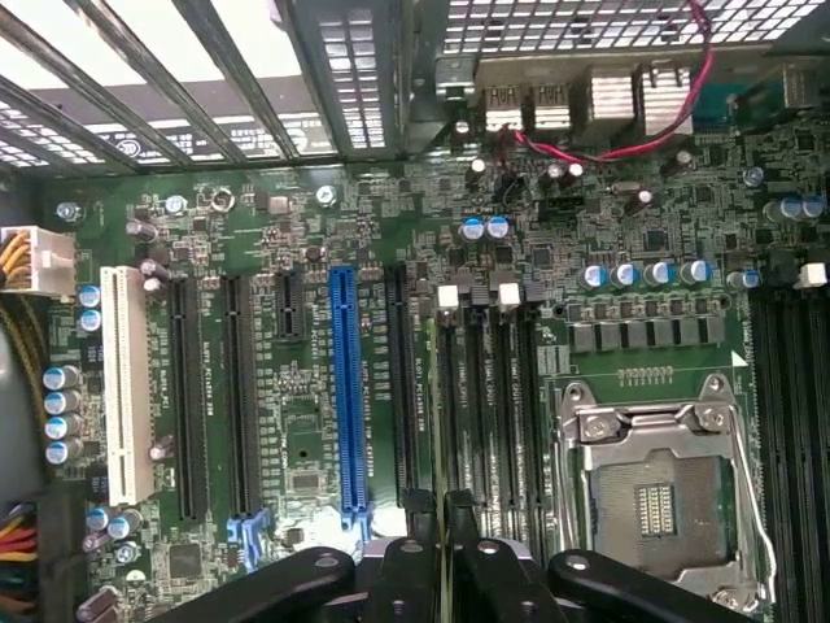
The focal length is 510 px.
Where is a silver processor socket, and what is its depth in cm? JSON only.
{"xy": [654, 486], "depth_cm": 19.5}
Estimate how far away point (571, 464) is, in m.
0.195
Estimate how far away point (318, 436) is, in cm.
19.6
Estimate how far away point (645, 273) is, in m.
0.200
